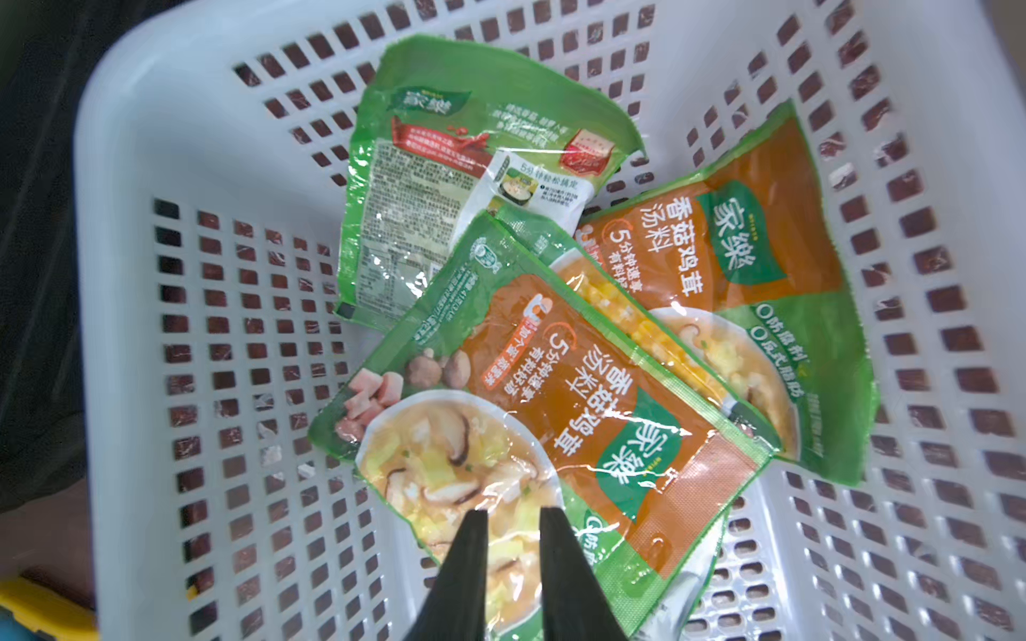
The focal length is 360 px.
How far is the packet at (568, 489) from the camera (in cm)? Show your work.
Real span ≈ 15.4 cm
Edges: (385, 337), (673, 577)
Apparent span = √((673 − 385)² + (577 − 337)²) = 375 px
Distance from the camera = focal length × real span / apparent span = 360 × 15.4 / 375 = 14.8 cm
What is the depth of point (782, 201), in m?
0.135
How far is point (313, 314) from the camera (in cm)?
18.5
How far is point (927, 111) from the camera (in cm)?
9.3
